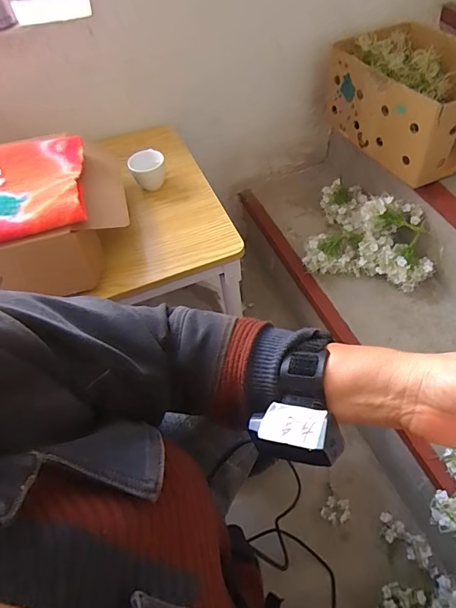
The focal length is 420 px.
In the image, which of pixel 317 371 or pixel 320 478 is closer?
pixel 317 371

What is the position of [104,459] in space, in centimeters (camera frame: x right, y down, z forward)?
(-6.9, 8.9, 24.6)

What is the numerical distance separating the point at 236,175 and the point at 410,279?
0.52 meters

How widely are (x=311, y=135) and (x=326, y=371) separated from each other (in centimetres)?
90.3

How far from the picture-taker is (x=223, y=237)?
65.5cm

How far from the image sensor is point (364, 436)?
33.31 inches

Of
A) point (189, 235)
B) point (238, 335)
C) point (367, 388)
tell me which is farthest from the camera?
point (189, 235)

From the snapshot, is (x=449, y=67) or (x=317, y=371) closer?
(x=317, y=371)

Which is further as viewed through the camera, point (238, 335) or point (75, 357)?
point (238, 335)

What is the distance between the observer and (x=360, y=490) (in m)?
0.82

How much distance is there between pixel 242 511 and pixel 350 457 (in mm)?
247

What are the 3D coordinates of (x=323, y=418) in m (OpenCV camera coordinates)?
(0.070, 0.082, 0.295)

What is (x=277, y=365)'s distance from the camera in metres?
0.33

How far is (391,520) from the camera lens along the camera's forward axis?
2.469 feet

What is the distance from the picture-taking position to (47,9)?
0.79m

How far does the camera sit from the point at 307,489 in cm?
79.6

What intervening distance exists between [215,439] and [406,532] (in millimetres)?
512

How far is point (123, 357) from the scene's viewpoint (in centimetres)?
29.9

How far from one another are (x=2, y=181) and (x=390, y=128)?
2.181 feet

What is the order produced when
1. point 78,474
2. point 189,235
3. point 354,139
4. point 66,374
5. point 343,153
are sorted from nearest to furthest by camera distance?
point 78,474, point 66,374, point 189,235, point 354,139, point 343,153

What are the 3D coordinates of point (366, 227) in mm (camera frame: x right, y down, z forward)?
(291, -159, 846)

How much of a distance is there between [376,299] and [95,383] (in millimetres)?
722

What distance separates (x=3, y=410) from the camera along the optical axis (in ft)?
0.72
